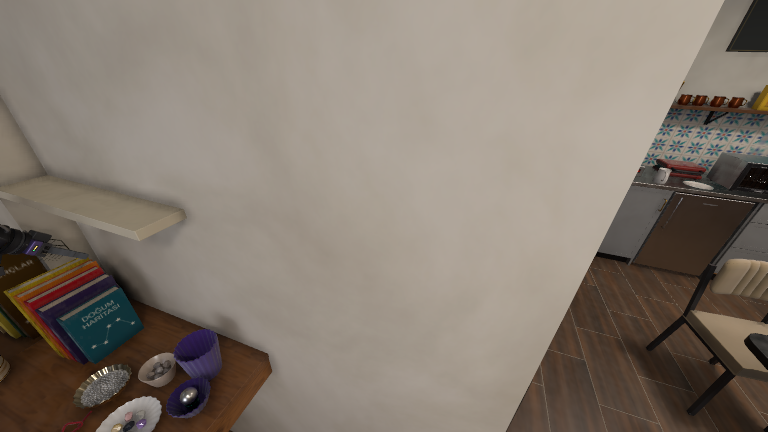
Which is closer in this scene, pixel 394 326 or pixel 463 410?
pixel 394 326

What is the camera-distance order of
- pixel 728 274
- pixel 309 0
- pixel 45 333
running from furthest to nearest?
pixel 728 274
pixel 45 333
pixel 309 0

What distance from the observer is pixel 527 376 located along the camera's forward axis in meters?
0.581

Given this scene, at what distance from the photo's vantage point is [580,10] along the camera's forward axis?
306mm

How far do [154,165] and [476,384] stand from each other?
947 mm

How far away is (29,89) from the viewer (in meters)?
0.719

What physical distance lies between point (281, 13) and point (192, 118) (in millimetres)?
307

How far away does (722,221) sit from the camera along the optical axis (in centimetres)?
244.0

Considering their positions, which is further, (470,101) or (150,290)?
(150,290)

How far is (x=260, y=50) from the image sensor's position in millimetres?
454

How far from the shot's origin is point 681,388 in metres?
1.777

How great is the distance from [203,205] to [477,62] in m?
0.687

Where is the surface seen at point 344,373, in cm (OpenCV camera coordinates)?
(-11.9, 47.3, 82.7)

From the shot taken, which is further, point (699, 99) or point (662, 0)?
point (699, 99)

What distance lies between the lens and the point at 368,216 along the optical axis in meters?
0.533

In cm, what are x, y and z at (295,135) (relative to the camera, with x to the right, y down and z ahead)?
(-16.3, -14.8, 50.6)

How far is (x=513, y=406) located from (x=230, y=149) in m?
0.853

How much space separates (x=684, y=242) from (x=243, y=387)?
3.740 m

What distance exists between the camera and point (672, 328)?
6.022 ft

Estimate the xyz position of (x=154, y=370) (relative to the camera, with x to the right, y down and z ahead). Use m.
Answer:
(-0.704, 0.474, 0.844)

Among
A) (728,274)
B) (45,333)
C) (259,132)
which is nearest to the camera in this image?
(259,132)

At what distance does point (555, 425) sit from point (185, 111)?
2219mm

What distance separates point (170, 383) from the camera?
33.10 inches
